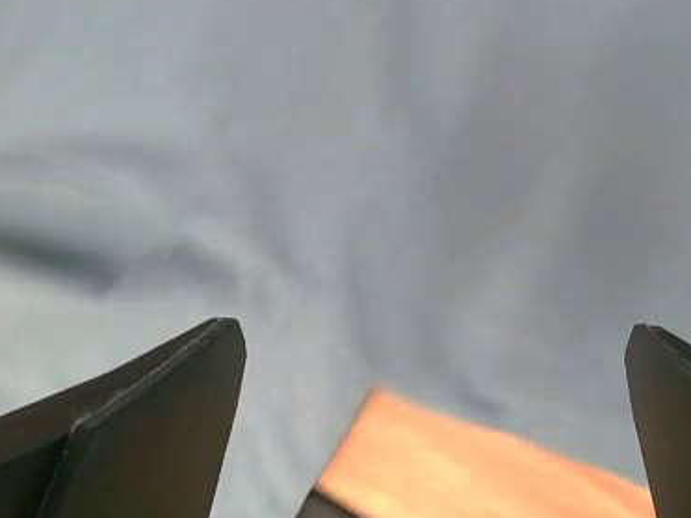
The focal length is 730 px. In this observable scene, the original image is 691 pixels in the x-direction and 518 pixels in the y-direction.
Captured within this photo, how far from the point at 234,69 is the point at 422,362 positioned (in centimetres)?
12.8

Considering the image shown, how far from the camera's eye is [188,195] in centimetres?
29.4

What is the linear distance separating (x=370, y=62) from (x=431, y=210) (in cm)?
5.6

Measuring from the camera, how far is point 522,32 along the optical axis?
0.230 m

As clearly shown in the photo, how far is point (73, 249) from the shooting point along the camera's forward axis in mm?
321

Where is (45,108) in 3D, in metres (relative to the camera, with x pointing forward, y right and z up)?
(0.312, -0.121, 0.061)

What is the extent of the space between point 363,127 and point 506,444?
0.414ft

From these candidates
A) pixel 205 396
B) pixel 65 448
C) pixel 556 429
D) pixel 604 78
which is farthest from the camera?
pixel 556 429

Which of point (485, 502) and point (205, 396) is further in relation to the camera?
point (485, 502)

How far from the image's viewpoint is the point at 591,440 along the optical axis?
0.815 feet

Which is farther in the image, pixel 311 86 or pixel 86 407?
pixel 311 86

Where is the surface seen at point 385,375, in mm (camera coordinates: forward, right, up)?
(275, 16, -44)

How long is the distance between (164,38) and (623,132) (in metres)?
0.173

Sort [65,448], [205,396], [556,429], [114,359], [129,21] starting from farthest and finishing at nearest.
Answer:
1. [114,359]
2. [129,21]
3. [556,429]
4. [205,396]
5. [65,448]

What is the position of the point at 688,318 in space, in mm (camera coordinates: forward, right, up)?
(227, 113, -20)

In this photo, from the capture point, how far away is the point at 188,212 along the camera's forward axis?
0.968 feet

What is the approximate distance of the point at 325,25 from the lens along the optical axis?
257mm

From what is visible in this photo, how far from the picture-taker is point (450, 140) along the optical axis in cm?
24.7

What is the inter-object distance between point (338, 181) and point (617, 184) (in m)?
0.098

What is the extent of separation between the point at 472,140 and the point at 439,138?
1.2 centimetres

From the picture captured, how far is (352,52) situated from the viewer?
25.5 cm

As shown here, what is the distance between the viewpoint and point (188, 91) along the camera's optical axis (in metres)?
0.284

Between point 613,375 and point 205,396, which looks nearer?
point 205,396
